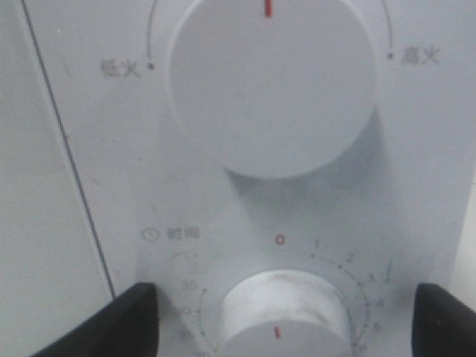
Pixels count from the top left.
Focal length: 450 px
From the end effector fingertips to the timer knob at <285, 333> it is 1 cm.
